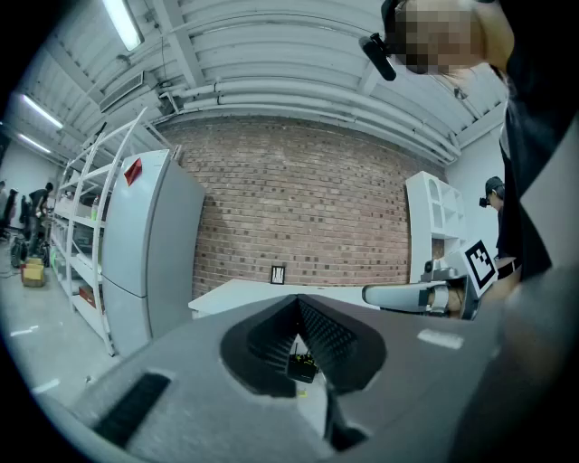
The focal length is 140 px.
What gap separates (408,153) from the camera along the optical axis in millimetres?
1460

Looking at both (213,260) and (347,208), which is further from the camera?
(347,208)

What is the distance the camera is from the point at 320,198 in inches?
49.08

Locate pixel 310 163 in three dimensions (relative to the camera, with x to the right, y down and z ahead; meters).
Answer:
(0.185, -0.668, 1.287)

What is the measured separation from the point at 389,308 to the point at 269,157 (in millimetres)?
1435

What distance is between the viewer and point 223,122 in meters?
1.290

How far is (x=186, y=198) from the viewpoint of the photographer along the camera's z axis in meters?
0.858

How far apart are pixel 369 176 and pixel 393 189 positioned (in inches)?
13.83

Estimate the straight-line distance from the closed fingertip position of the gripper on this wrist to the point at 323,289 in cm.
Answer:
104.4

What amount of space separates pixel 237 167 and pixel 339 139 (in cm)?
117.3

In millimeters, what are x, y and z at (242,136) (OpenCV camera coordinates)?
(-540, -1025, 1278)

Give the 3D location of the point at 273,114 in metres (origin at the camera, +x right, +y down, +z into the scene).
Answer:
(-0.222, -1.372, 1.334)

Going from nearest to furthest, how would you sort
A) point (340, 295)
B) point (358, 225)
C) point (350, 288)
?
1. point (340, 295)
2. point (350, 288)
3. point (358, 225)

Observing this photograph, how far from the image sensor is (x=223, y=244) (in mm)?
1125

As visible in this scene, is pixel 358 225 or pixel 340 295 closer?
pixel 340 295

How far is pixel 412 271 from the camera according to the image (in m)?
1.142

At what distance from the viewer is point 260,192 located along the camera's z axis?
1.208m

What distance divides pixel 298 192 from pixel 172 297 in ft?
4.390

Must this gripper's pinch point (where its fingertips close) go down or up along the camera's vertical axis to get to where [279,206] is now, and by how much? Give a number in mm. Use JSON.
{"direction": "up", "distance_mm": 259}

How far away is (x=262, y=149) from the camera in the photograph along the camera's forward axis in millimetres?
1270

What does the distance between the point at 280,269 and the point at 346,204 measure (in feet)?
2.806

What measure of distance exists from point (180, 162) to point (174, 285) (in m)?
1.297

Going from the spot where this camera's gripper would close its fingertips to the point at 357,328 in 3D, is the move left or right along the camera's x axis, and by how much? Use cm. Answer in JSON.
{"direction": "right", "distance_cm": 2.6}

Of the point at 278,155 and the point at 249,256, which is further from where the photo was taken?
the point at 278,155

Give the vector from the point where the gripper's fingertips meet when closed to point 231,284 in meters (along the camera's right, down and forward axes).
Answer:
(-0.463, 0.356, 0.820)

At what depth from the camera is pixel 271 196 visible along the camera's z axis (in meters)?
1.212

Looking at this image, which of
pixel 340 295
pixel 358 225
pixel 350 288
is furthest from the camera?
pixel 358 225
